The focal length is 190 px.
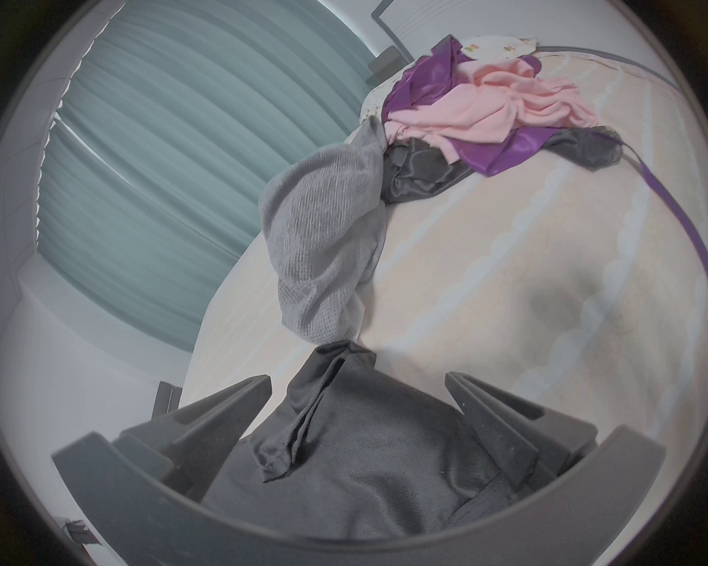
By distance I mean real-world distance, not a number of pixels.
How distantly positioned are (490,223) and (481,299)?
0.07 meters

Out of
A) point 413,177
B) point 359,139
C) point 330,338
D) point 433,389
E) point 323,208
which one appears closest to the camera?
point 433,389

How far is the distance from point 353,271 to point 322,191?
0.283ft

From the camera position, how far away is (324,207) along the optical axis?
17.5cm

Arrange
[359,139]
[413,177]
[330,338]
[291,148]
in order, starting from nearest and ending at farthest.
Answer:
[330,338], [413,177], [359,139], [291,148]

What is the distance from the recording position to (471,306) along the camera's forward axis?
0.12 meters

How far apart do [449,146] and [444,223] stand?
99 mm

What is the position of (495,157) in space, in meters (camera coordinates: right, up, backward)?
(0.146, 0.130, -0.146)

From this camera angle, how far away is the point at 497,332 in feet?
0.32

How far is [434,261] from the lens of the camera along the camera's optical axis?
0.15m

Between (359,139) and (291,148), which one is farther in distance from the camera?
(291,148)

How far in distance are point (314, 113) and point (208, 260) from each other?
4.320 feet

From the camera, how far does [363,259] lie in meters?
0.19

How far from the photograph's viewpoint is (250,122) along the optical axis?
848 mm

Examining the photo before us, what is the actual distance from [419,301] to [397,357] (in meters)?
0.05

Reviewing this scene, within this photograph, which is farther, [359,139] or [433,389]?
[359,139]

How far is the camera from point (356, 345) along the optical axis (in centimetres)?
14.9

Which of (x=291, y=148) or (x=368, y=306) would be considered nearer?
(x=368, y=306)

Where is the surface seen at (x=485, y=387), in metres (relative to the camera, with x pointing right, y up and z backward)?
(0.057, -0.045, -0.066)

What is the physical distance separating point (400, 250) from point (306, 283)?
0.10 meters

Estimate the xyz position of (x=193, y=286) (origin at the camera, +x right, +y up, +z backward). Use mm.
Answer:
(-1424, -31, -1385)

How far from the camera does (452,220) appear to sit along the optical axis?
0.526ft

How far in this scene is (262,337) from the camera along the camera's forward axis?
289 mm
